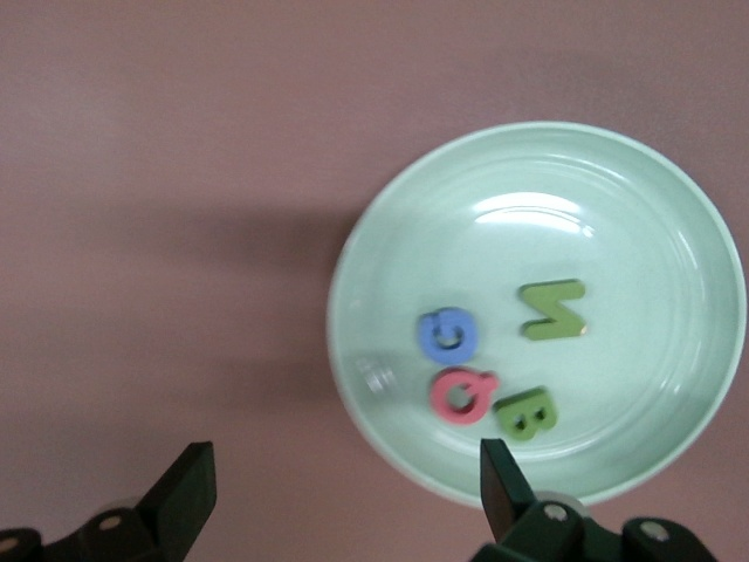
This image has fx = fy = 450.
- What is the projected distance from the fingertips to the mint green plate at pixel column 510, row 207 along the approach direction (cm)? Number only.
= 8.0
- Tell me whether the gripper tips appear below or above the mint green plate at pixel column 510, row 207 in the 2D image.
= below
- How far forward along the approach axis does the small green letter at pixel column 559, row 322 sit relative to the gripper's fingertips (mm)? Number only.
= 77
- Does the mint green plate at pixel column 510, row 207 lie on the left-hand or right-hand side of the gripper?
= right
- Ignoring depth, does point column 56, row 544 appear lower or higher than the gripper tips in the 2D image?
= lower
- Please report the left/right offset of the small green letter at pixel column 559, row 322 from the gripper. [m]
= 0.108 to the right
